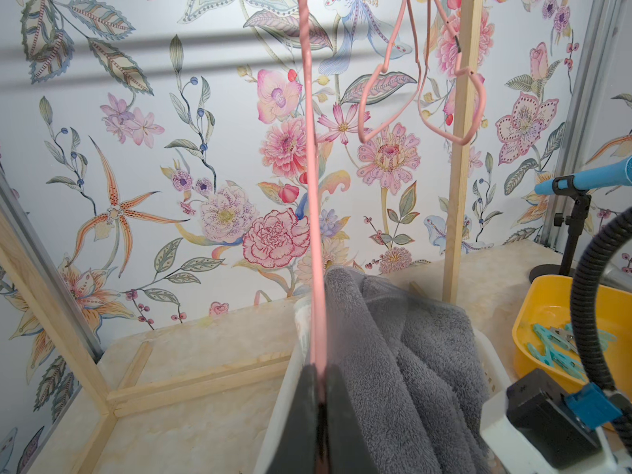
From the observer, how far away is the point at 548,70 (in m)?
0.58

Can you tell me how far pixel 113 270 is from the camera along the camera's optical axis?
0.56 meters

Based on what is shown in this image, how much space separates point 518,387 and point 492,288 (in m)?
0.52

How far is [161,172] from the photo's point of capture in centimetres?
50.9

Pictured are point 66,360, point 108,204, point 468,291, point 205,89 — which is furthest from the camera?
point 468,291

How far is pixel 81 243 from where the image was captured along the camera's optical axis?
1.739ft

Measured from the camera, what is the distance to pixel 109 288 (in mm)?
573

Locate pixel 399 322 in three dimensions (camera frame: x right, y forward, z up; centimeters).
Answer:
(10.5, 33.2, -10.0)

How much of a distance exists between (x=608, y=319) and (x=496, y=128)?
41.6 cm

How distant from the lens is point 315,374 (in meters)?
0.09

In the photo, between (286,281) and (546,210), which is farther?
(546,210)

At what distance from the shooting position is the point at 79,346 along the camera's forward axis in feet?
1.30

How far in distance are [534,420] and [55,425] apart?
74.6cm

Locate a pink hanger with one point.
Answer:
(313, 164)

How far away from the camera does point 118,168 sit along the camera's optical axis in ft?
1.62

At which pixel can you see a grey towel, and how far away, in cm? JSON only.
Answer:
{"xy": [398, 348], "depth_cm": 30.7}

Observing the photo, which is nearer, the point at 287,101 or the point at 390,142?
the point at 287,101

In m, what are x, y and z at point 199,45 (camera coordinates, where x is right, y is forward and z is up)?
(-0.197, 0.449, 0.304)

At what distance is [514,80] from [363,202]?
0.42m
